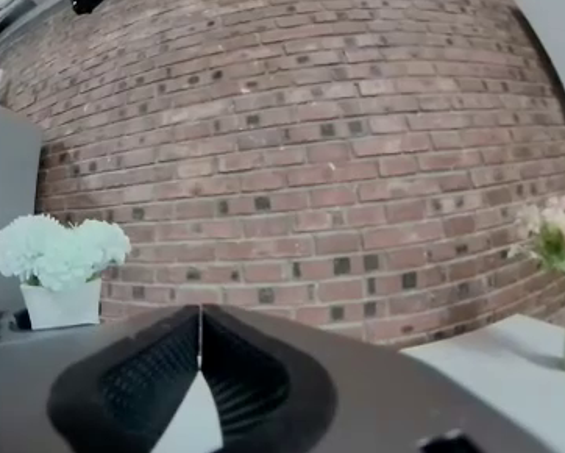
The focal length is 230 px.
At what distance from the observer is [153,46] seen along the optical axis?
0.600 meters

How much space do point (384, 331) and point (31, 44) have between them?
6.688 feet

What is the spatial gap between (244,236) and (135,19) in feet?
3.207

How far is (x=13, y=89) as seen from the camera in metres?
0.556

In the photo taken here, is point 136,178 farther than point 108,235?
Yes

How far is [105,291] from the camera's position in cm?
58.7

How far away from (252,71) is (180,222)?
50.4 centimetres

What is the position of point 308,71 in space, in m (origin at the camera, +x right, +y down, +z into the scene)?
(0.101, -0.448, 0.624)

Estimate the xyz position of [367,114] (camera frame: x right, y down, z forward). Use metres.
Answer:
(0.251, -0.296, 0.629)

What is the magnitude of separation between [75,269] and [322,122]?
64.3cm

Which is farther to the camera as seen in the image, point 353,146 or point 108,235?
point 353,146

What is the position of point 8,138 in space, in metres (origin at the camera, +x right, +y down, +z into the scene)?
(-0.813, -0.237, 0.365)

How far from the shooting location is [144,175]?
23.49 inches

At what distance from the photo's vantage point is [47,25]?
0.568 m

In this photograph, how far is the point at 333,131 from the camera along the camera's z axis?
0.624m

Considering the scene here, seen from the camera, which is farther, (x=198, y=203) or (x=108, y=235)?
(x=198, y=203)

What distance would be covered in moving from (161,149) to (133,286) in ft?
1.381

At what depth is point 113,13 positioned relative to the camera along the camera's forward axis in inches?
23.20

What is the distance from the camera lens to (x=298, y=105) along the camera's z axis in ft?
2.037

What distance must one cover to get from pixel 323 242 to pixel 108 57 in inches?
39.99

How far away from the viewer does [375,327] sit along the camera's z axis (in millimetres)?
614
